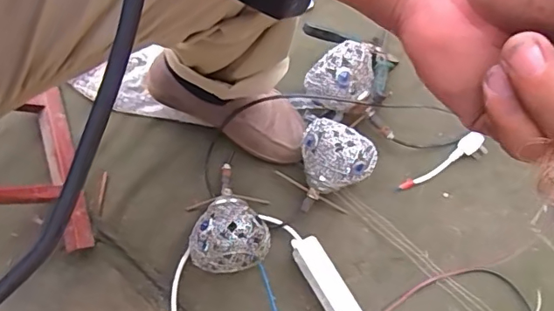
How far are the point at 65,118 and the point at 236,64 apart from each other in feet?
1.068

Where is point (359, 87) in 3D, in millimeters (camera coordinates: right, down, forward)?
(116, -95, 708)

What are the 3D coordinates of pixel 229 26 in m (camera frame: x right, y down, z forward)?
(-0.035, -0.093, 0.366)

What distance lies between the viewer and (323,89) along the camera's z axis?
720 mm

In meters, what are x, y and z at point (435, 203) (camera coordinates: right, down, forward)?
(0.234, 0.070, 0.746)

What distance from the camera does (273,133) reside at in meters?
0.726

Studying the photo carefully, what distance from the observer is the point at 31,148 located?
0.762 metres

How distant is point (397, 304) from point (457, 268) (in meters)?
0.102

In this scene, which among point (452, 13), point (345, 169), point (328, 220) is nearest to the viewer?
point (452, 13)

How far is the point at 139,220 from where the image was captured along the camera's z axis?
735 millimetres

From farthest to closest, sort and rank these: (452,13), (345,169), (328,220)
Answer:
(328,220) → (345,169) → (452,13)

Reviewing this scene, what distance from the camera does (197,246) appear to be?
66.0 cm

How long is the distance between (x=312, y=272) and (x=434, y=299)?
180 mm

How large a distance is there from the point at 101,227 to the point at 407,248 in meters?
0.435

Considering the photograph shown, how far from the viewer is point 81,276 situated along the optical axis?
0.709 meters

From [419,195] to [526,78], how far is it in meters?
0.596

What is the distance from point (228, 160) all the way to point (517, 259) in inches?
17.37

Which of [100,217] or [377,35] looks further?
[377,35]

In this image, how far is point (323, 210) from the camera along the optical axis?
29.27 inches

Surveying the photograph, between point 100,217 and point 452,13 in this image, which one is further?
point 100,217

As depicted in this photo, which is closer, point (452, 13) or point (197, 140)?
point (452, 13)

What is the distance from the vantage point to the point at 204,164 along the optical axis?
745mm

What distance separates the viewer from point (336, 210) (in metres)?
0.743
